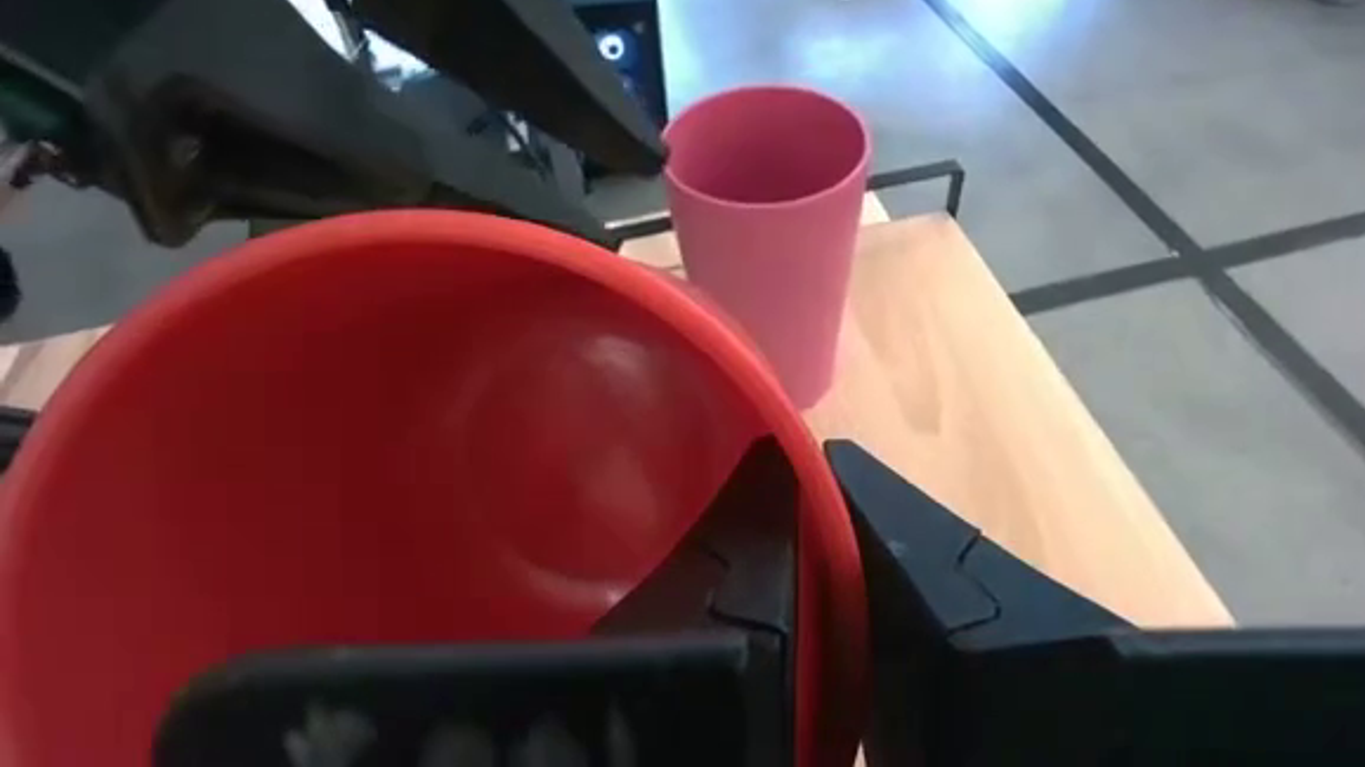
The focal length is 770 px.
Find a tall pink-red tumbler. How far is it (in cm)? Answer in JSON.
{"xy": [768, 142], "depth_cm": 32.0}
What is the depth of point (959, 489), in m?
0.327
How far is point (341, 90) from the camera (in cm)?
12.5
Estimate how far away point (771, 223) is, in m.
0.266
